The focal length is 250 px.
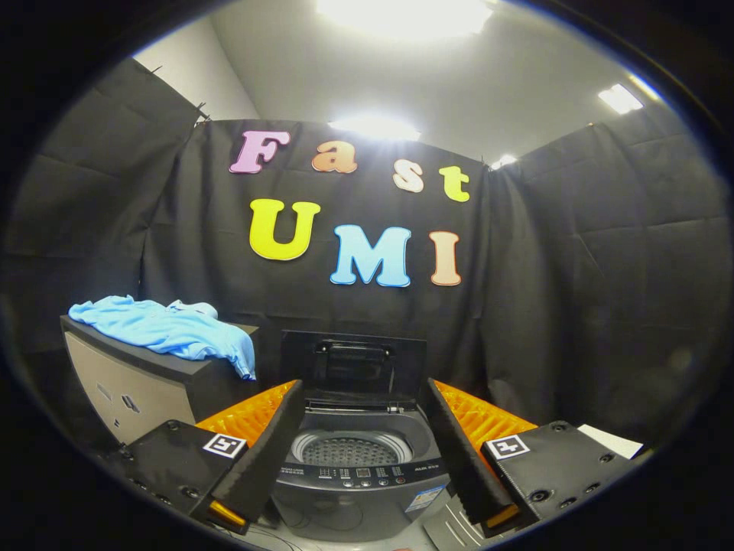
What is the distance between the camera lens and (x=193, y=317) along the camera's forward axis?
37.0cm

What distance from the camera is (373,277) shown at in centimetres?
108.0

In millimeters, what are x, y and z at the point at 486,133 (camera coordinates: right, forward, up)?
(1369, 2215, 1915)

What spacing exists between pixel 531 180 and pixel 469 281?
2.262 feet

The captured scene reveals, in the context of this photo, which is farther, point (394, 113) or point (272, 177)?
point (394, 113)

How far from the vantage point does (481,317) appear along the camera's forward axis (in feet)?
3.665

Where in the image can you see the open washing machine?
(360, 466)

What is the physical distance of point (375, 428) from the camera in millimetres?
504

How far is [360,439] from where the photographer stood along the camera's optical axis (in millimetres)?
492

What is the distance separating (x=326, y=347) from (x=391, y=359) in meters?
0.157

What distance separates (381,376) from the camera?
1.803 ft

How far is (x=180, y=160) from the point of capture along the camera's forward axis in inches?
33.03

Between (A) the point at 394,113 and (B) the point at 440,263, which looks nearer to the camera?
(B) the point at 440,263

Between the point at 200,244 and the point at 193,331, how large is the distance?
0.807 meters

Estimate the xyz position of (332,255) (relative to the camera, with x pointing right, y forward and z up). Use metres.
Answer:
(-0.147, 1.075, 0.097)

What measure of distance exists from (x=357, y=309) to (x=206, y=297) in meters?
0.670

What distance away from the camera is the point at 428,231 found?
116.5 centimetres

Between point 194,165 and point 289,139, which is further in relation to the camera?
point 289,139
